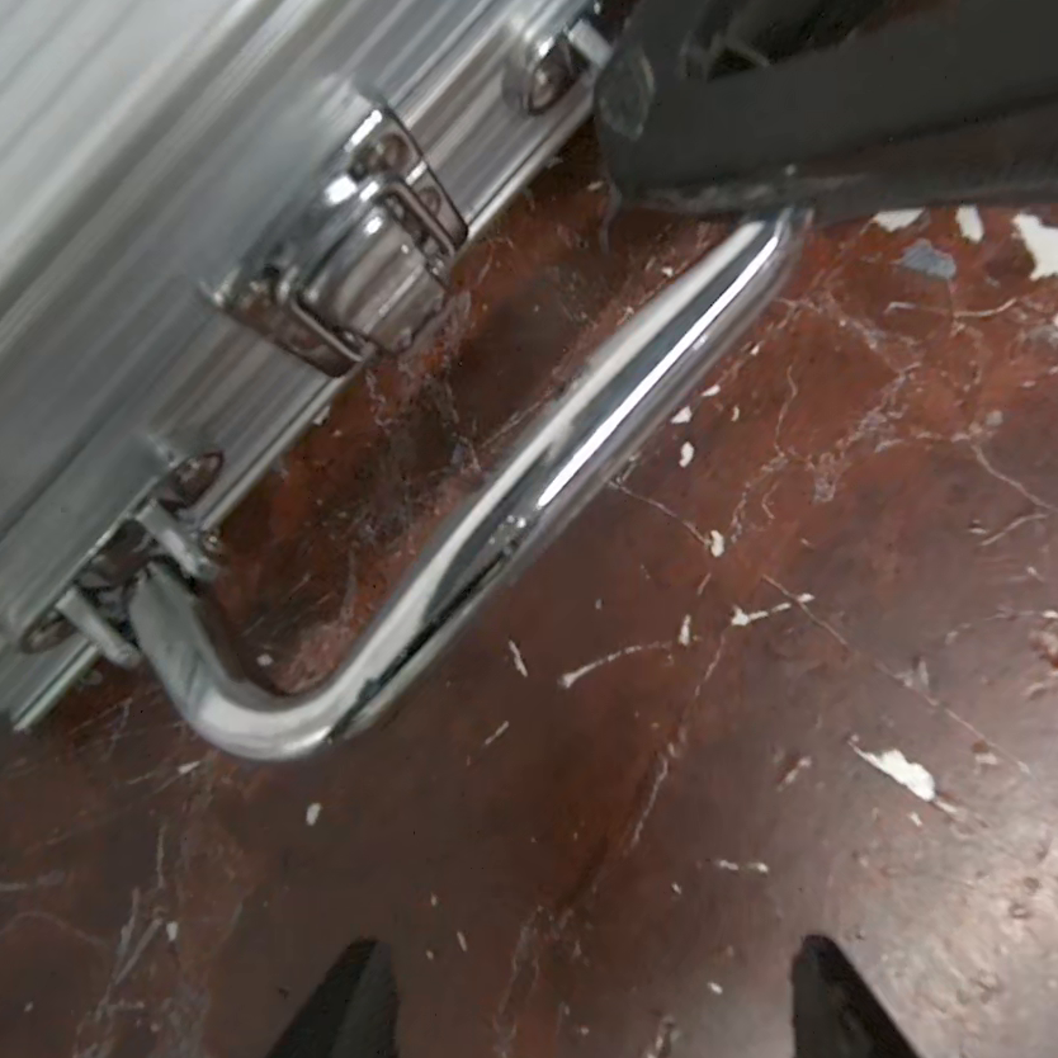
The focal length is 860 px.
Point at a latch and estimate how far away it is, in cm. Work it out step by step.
Location: (344, 288)
Edges: (287, 350), (433, 174)
Apparent size = √((433 - 287)² + (350 - 174)²) = 229 px
Physical size ≈ 2.8 cm
Depth = focal length · physical size / apparent size = 860 · 2.8 / 229 = 10.5 cm
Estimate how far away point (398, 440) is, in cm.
14.8
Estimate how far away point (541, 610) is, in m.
0.14
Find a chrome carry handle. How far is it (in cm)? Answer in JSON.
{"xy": [690, 325], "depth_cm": 10.3}
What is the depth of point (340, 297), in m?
0.11
